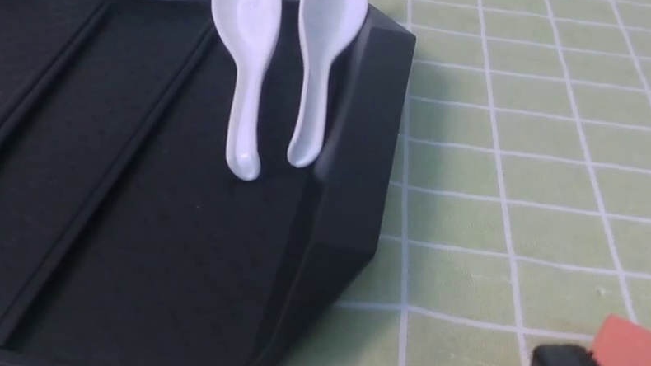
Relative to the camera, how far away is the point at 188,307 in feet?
0.922

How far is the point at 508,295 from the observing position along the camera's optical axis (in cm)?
30.2

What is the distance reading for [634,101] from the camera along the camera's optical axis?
423 millimetres

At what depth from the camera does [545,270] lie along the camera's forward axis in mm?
314

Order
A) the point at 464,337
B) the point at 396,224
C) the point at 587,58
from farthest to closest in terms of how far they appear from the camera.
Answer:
the point at 587,58 > the point at 396,224 > the point at 464,337

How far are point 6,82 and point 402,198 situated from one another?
20.6 centimetres

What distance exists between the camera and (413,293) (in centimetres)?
29.8

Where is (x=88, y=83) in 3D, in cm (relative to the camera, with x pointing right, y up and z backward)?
(-11.9, 5.0, -38.5)

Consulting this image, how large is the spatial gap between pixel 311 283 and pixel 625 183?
183 millimetres

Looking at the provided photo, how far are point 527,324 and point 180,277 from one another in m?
0.138

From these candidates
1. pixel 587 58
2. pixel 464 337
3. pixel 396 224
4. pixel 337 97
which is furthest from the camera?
pixel 587 58

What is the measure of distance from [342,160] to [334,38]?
12.8 cm

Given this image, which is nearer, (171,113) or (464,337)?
(464,337)

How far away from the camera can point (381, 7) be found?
48.6 cm

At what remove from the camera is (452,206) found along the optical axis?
341 millimetres

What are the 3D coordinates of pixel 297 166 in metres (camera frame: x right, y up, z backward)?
(-0.013, 0.007, -0.347)

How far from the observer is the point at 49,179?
0.328m

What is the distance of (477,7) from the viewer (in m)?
0.497

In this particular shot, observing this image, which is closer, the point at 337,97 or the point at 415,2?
the point at 337,97

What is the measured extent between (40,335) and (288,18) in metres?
0.245

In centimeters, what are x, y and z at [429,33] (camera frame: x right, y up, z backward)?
(6.4, 9.2, -46.5)

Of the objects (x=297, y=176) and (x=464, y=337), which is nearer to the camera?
(x=464, y=337)

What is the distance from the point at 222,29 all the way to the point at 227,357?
0.207 metres
